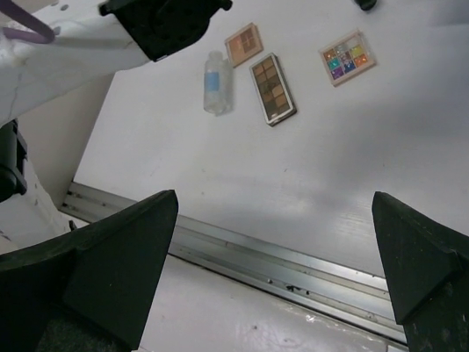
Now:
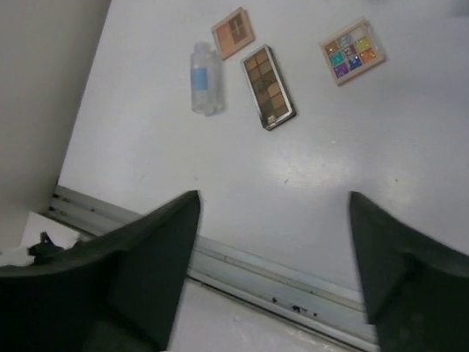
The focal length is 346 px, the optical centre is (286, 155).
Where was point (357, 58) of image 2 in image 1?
[352, 62]
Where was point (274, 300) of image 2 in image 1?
[269, 281]
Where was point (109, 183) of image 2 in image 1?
[122, 178]
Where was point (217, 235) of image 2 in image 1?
[219, 221]
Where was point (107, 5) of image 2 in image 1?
hidden
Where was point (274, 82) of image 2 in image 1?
[278, 84]
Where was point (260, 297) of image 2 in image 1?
[256, 278]
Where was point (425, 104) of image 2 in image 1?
[409, 100]
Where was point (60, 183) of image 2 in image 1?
[75, 181]
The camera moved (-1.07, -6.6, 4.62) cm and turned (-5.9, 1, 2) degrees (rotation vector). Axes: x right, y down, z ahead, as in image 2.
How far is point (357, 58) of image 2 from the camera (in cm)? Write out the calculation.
In image 1: (352, 62)
Lens distortion: small
With the camera's turn undone = (352, 62) rotated by (5.9, -1, -2) degrees = (344, 21)
Disparity in y = 21 - 58 = -37 px
Pixels from centre = 21 - 155 = -134 px
Depth = (focal length * move down - pixels from centre * move ahead) / disparity = (346 * (-6.6) - (-134) * 4.62) / (-37) = (-2283.6 - (-619.08)) / (-37) = -1664.52 / (-37) = 45.0 cm
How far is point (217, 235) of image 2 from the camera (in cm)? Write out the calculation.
In image 1: (219, 221)
Lens distortion: small
With the camera's turn undone = (219, 221) rotated by (5.9, -1, -2) degrees = (215, 187)
Disparity in y = 187 - 235 = -48 px
Pixels from centre = 187 - 155 = 32 px
Depth = (focal length * move down - pixels from centre * move ahead) / disparity = (346 * (-6.6) - 32 * 4.62) / (-48) = (-2283.6 - 147.84) / (-48) = -2431.44 / (-48) = 50.7 cm
